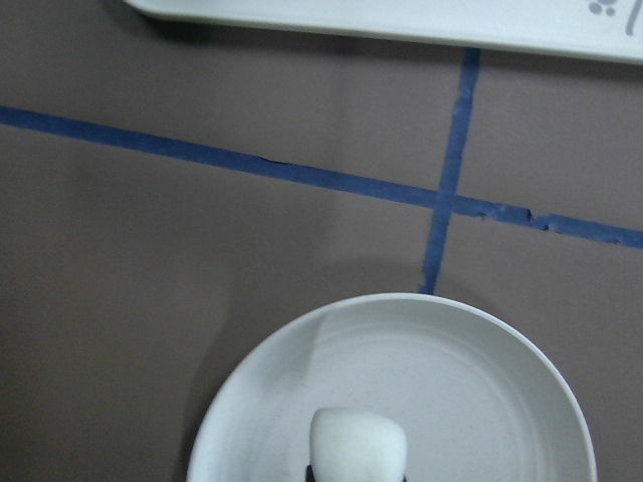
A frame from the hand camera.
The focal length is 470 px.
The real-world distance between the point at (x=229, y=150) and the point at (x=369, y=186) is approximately 7.8 centimetres.
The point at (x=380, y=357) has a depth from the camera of 24.8 centimetres.
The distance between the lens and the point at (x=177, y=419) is 25.0 centimetres.
